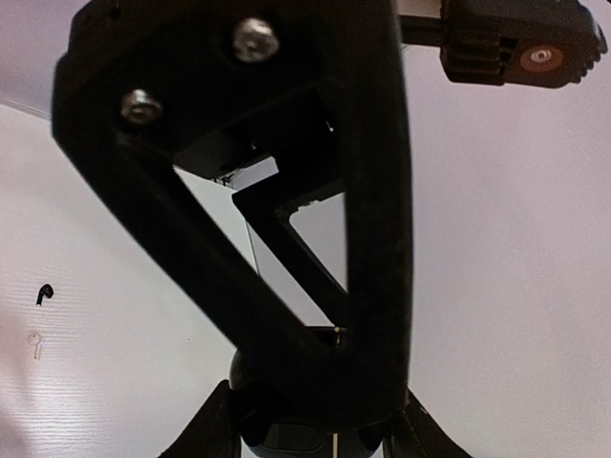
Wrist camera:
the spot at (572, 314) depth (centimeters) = 34
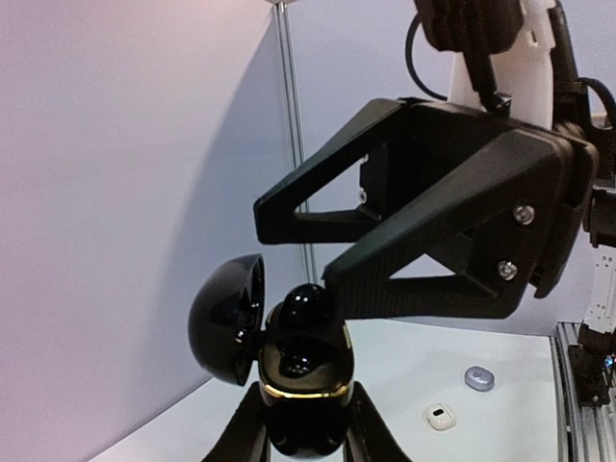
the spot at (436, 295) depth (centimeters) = 10
